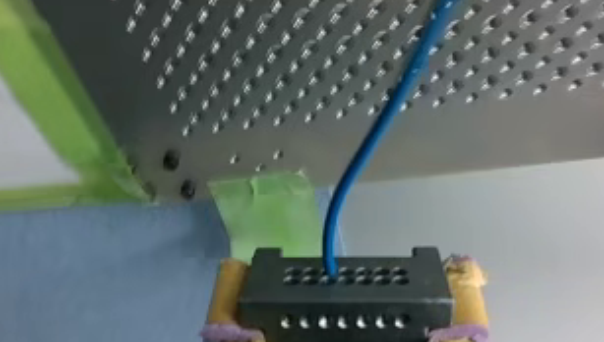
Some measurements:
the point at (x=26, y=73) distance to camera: 14.1 inches
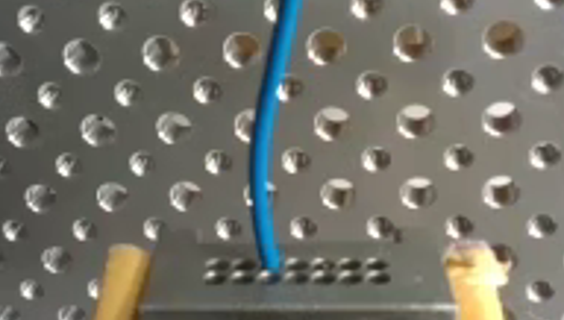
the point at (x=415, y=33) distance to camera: 8.1 inches
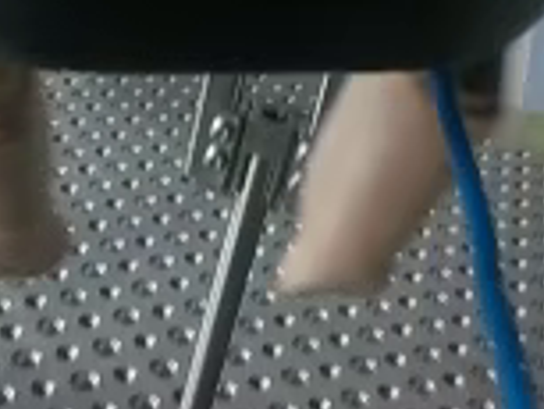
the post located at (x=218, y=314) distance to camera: 10.0 inches
